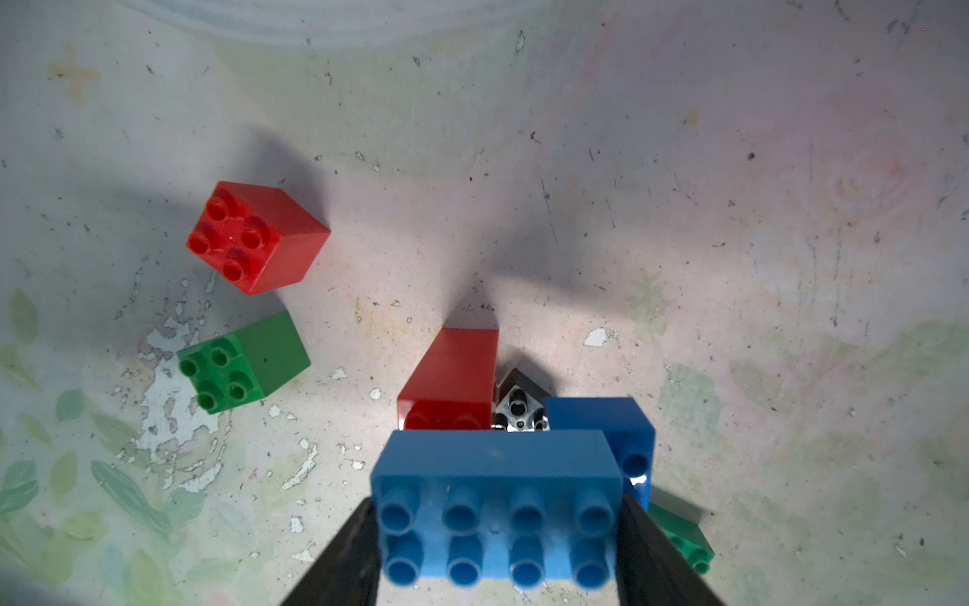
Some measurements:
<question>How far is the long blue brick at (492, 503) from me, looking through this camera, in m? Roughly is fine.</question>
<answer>0.08 m</answer>
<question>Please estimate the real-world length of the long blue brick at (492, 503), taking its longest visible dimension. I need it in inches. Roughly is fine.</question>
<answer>2 in</answer>
